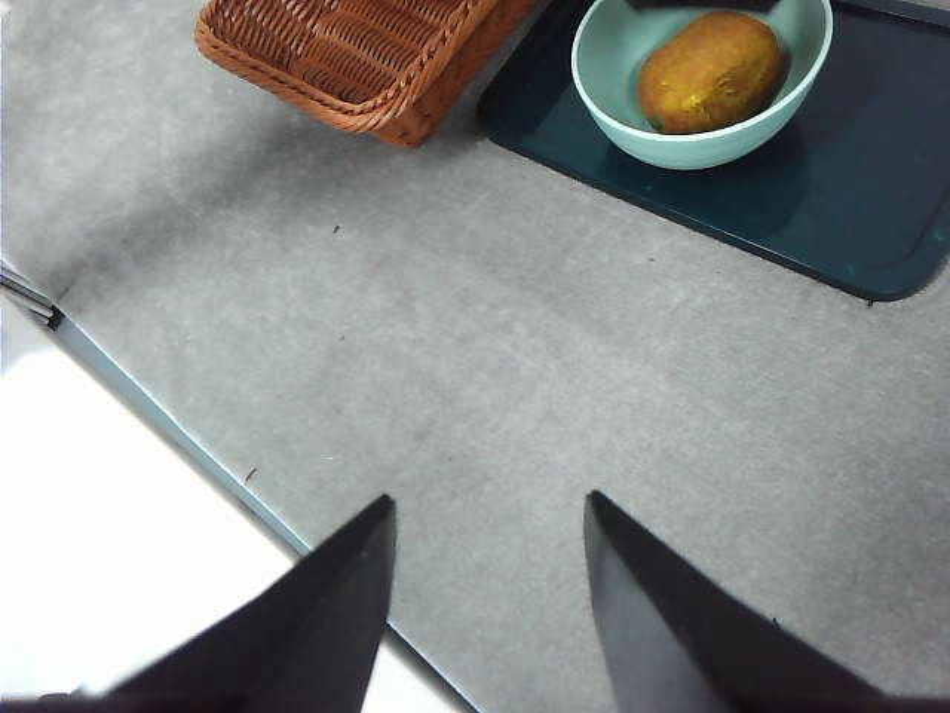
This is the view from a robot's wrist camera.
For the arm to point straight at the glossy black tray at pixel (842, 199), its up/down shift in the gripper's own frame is 0.9 inches up.
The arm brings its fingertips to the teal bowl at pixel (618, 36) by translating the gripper 2.8 inches to the right, 4.0 inches up and 11.7 inches forward.
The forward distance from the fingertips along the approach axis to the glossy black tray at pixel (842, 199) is 9.1 inches.
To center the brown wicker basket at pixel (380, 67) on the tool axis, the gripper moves 2.8 inches to the left and 3.5 inches up.
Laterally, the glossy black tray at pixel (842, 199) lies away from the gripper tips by 6.8 inches to the right.
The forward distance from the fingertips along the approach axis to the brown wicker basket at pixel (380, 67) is 15.2 inches.
